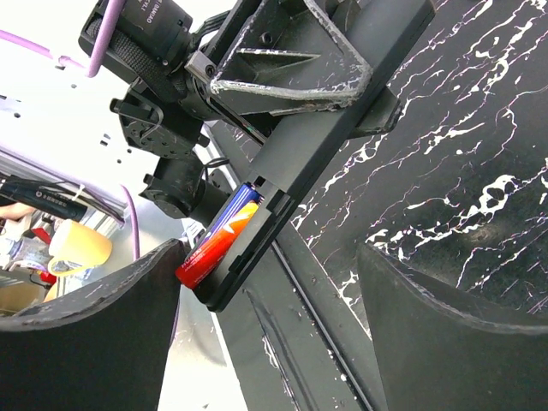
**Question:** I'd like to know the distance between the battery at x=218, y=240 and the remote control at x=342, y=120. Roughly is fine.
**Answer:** About 67mm, straight-line.

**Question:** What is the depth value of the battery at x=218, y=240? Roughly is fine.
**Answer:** It's 134mm away.

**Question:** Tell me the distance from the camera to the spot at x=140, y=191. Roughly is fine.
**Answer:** Estimated at 452mm.

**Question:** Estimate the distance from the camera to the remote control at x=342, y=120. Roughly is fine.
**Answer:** I'd estimate 126mm.

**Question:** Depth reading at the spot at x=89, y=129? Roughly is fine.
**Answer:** About 371mm from the camera.

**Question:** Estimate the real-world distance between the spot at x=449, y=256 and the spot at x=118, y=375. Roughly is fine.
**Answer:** Roughly 310mm in a straight line.

